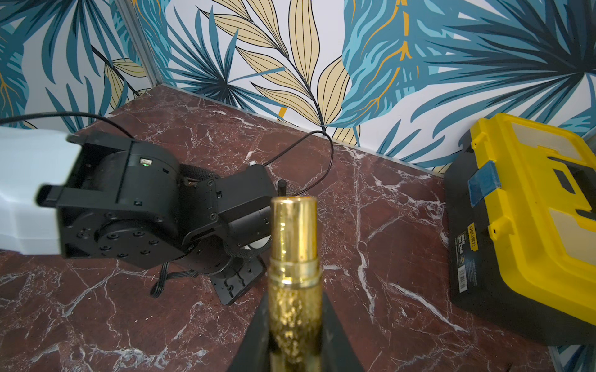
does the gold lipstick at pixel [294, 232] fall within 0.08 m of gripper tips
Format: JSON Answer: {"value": true}
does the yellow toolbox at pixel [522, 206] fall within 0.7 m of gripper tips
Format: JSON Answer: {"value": true}
